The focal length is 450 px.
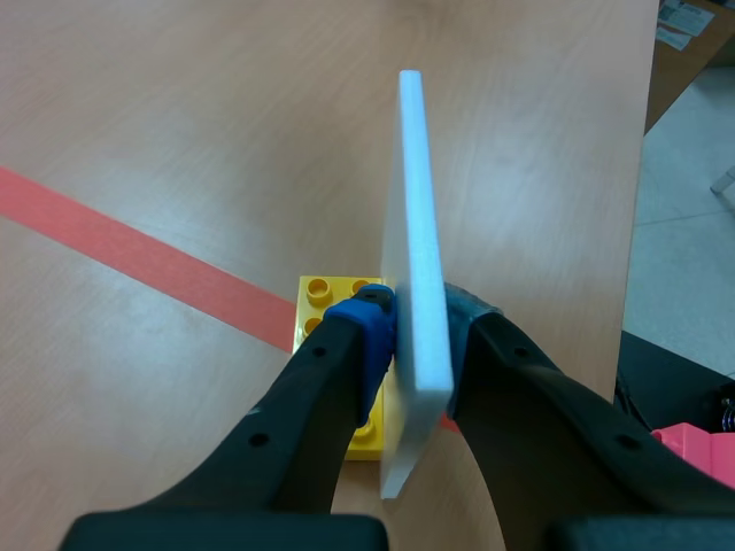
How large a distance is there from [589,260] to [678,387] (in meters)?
0.251

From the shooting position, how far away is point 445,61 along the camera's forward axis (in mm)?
294

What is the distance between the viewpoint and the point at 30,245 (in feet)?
0.594

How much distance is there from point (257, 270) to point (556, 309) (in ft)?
0.445

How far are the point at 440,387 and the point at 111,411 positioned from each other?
0.429 feet

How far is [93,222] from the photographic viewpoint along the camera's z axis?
0.191 meters

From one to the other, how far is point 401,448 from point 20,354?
145 mm

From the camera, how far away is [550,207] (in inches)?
9.43

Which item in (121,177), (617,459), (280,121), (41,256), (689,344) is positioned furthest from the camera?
(689,344)

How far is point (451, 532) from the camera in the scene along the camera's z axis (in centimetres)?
15.4

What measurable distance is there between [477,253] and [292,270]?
0.088m

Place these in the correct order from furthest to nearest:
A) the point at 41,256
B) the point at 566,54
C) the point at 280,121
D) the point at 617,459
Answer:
the point at 566,54
the point at 280,121
the point at 41,256
the point at 617,459

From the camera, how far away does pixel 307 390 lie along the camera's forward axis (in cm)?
7.8

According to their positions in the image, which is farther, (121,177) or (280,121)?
(280,121)

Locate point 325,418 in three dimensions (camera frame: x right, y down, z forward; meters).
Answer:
(-0.008, 0.024, 0.080)

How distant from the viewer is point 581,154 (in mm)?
266

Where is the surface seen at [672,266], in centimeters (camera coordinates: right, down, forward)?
(77.5, -4.4, 115.3)

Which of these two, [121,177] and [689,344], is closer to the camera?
[121,177]

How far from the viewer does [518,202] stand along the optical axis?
0.238 metres

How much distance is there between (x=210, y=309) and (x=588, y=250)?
18.3 cm

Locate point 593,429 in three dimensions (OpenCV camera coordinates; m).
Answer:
(0.033, 0.022, 0.067)

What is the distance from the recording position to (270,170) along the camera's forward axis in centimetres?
22.2

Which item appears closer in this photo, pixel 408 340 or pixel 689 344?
pixel 408 340
